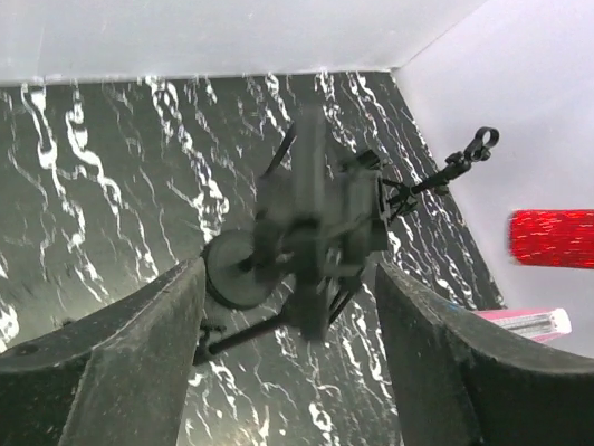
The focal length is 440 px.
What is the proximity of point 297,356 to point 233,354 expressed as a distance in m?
0.10

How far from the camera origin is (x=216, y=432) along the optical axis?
499 millimetres

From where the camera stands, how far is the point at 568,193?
850 mm

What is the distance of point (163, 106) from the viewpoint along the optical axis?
0.61 meters

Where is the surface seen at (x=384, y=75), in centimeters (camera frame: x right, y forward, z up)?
(20.0, 99.2, 33.6)

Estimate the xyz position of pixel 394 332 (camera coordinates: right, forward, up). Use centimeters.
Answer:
(2.7, 12.2, -3.0)

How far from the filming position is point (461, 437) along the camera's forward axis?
76 mm

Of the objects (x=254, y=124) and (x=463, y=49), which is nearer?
(x=254, y=124)

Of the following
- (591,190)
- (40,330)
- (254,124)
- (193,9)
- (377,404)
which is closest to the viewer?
(40,330)

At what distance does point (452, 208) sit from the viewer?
96.5 centimetres

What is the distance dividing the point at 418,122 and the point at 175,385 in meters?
0.98

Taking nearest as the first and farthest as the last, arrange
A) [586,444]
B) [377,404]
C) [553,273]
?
[586,444] < [377,404] < [553,273]

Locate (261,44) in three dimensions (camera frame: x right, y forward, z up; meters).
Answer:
(-0.054, 0.670, 0.276)

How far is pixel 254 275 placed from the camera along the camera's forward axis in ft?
1.90

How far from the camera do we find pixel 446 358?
0.271 ft

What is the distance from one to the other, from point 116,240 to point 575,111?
0.82m

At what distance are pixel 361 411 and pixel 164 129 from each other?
1.593 ft

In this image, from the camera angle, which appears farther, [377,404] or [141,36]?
[377,404]

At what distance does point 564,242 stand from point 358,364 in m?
0.43

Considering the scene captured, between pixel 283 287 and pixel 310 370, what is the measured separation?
119 mm

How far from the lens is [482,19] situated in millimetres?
882

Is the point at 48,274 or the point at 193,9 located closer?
the point at 48,274

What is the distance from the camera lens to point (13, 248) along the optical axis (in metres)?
0.44
